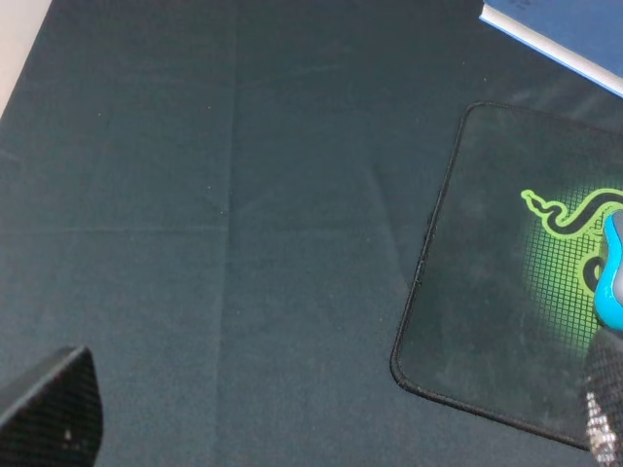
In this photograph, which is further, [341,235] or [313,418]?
[341,235]

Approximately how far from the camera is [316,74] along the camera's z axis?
1.624ft

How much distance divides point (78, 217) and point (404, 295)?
233mm

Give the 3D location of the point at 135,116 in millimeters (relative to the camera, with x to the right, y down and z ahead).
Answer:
(-139, -91, 470)

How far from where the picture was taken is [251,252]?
1.326ft

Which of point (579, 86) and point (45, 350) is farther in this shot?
point (579, 86)

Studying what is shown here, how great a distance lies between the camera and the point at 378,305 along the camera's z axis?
1.255ft

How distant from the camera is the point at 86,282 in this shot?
392 mm

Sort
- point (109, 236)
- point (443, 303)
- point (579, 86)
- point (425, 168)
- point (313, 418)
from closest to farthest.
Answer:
point (313, 418)
point (443, 303)
point (109, 236)
point (425, 168)
point (579, 86)

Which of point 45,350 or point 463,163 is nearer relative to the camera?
point 45,350

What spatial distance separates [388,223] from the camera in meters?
0.416

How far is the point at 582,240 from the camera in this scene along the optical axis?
0.407 m

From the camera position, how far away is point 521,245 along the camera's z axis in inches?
15.95

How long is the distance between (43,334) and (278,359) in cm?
14.8

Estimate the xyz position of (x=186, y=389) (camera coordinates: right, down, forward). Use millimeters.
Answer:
(-74, 94, 354)

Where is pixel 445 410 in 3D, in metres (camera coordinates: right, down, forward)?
(0.078, 0.104, 0.347)

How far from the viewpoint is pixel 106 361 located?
0.363m

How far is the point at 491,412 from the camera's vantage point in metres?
0.347

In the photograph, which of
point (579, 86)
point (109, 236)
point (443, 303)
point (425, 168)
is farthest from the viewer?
point (579, 86)

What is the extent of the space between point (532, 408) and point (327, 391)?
0.120 m

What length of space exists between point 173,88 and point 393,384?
0.295 metres

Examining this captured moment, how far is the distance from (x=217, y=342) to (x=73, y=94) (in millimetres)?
251
